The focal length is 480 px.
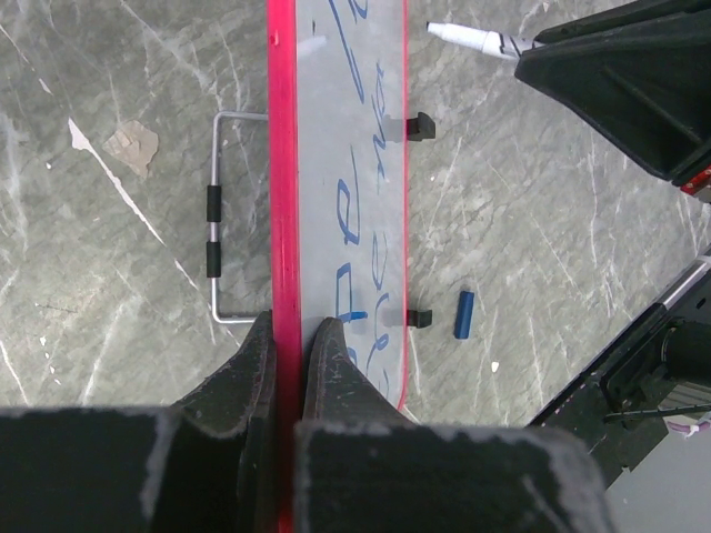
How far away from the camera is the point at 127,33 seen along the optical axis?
0.312 m

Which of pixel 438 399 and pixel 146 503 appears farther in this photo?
pixel 438 399

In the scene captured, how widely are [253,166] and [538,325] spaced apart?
0.304m

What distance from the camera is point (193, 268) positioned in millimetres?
338

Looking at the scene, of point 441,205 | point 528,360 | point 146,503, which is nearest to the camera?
point 146,503

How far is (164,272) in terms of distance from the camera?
0.330m

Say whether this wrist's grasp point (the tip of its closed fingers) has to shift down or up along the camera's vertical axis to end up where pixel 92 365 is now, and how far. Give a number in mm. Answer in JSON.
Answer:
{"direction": "down", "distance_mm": 50}

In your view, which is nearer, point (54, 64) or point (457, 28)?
point (457, 28)

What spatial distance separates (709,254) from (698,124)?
458 mm

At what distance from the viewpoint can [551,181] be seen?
1.524 ft

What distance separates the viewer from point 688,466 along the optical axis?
560 millimetres

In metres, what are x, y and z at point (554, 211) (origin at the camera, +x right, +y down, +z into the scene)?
(0.188, -0.052, 0.468)

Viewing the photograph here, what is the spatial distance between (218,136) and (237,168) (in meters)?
0.026

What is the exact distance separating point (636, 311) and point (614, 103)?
0.383 metres

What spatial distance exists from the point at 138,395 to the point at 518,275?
33.9cm

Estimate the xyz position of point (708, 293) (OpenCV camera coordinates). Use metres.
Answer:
(0.385, 0.030, 0.547)

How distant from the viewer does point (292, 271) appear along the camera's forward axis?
0.117 meters

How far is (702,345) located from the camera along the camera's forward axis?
48.5 cm

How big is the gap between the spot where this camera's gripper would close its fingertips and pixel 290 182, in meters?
0.049

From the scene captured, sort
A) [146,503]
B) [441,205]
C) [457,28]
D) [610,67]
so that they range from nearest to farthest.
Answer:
[146,503]
[610,67]
[457,28]
[441,205]

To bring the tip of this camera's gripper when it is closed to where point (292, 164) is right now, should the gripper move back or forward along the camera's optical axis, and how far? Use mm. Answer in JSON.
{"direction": "back", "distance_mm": 29}

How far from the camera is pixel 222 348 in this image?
350 millimetres

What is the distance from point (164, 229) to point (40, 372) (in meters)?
0.125

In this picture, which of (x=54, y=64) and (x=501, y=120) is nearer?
(x=54, y=64)

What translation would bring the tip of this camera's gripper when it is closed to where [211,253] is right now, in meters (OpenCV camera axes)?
(-0.087, -0.028, 0.189)

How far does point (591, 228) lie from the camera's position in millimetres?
488

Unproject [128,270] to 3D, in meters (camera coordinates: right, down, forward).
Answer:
(-0.157, 0.003, 0.321)
